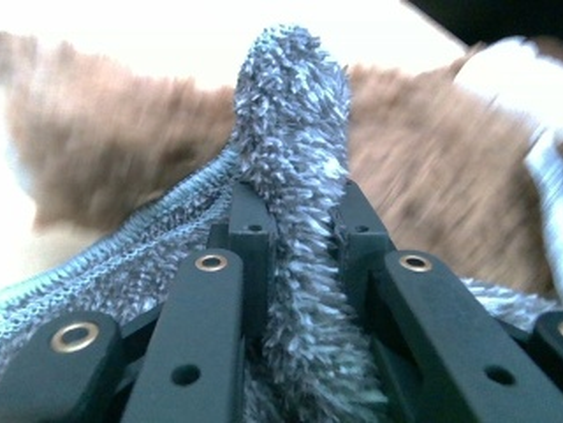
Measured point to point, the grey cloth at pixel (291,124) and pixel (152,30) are 280 mm apart.
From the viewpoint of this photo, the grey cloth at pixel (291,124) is 101 mm away.
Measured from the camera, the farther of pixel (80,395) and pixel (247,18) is pixel (247,18).
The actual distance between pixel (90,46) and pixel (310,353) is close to 301 mm.
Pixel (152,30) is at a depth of 321 mm.
